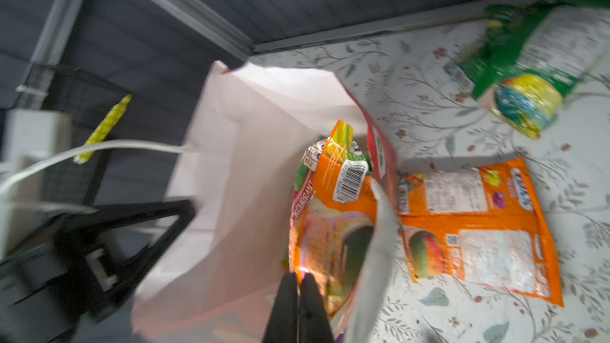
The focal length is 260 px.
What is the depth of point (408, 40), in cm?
42.6
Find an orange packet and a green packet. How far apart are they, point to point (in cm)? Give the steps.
Orange packet: pixel (475, 229), depth ≈ 28.1 cm
Green packet: pixel (546, 41), depth ≈ 26.7 cm
Offset across the image ≈ 19.9 cm
Depth offset = 28.1 - 26.7 = 1.4 cm
Total distance = √(offset across the image² + depth offset²) = √(19.9² + 1.4²) = 19.9 cm
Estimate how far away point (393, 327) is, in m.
0.337
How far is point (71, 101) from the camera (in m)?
0.458
